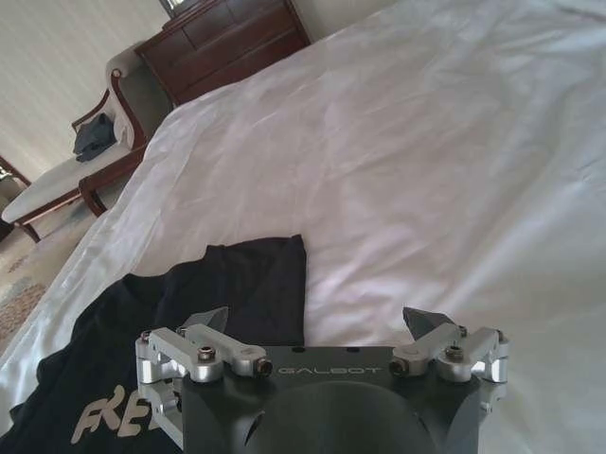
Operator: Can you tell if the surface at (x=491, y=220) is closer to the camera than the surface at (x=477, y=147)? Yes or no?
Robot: yes
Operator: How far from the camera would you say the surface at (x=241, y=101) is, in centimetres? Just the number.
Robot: 113.7
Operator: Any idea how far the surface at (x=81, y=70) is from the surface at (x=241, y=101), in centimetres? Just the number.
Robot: 290.6
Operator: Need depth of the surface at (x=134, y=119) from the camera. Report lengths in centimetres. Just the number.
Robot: 275.9
